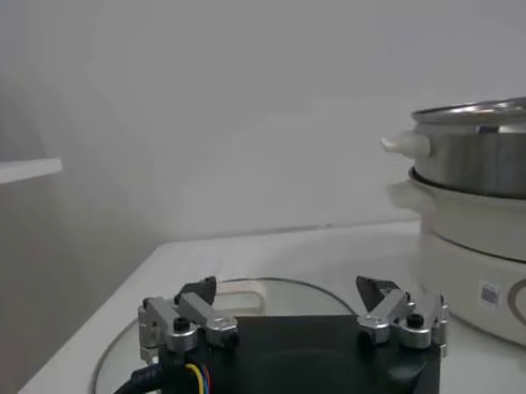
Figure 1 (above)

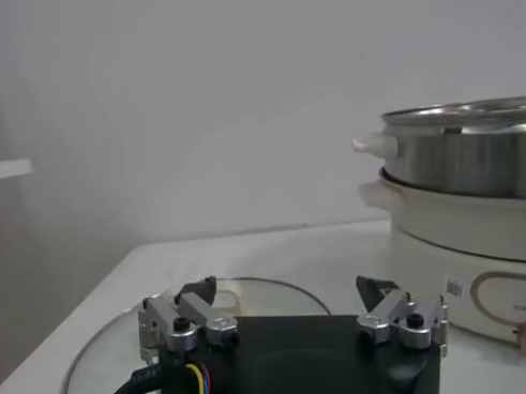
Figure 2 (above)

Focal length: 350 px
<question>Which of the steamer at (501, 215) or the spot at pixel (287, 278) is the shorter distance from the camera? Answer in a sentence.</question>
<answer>Of the steamer at (501, 215) and the spot at pixel (287, 278), the one in front from the camera's view is the steamer at (501, 215).</answer>
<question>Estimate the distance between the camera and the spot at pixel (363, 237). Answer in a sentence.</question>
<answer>The camera sees the spot at pixel (363, 237) at a depth of 25.3 inches.</answer>
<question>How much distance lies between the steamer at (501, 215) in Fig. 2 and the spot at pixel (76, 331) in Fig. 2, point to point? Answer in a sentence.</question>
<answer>The segment joining the steamer at (501, 215) in Fig. 2 and the spot at pixel (76, 331) in Fig. 2 has a length of 19.2 inches.</answer>
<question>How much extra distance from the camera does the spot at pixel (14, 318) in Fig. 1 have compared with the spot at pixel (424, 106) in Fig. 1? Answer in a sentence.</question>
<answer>The distance from the camera to the spot at pixel (14, 318) in Fig. 1 minus the distance to the spot at pixel (424, 106) in Fig. 1 comes out to 8.2 inches.</answer>
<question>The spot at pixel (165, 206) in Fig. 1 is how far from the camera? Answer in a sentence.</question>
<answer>By my estimate, the spot at pixel (165, 206) in Fig. 1 is 29.0 inches from the camera.</answer>
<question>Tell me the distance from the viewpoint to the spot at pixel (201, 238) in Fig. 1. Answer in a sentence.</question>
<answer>The spot at pixel (201, 238) in Fig. 1 sits 29.5 inches from the camera.</answer>
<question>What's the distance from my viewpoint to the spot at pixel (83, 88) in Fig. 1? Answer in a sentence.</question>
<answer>The distance from the camera to the spot at pixel (83, 88) in Fig. 1 comes out to 27.1 inches.</answer>
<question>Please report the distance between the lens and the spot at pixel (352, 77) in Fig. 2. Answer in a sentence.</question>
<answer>Relative to the camera, the spot at pixel (352, 77) in Fig. 2 sits at a depth of 25.6 inches.</answer>
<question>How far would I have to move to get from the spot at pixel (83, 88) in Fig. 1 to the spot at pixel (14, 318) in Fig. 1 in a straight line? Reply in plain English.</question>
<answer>Straight-line distance, the spot at pixel (83, 88) in Fig. 1 to the spot at pixel (14, 318) in Fig. 1: 23.1 inches.</answer>
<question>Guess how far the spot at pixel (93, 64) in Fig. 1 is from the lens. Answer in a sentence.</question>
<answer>The camera depth at the spot at pixel (93, 64) in Fig. 1 is 26.5 inches.</answer>
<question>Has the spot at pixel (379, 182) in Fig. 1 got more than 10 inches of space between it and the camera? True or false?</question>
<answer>true</answer>
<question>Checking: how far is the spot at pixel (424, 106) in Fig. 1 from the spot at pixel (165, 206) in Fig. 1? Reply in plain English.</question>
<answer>Straight-line distance, the spot at pixel (424, 106) in Fig. 1 to the spot at pixel (165, 206) in Fig. 1: 21.2 inches.</answer>
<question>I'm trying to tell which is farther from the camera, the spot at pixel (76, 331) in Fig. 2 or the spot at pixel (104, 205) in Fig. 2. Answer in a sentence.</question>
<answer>Of the pair the spot at pixel (76, 331) in Fig. 2 and the spot at pixel (104, 205) in Fig. 2, the one farther out is the spot at pixel (104, 205) in Fig. 2.</answer>
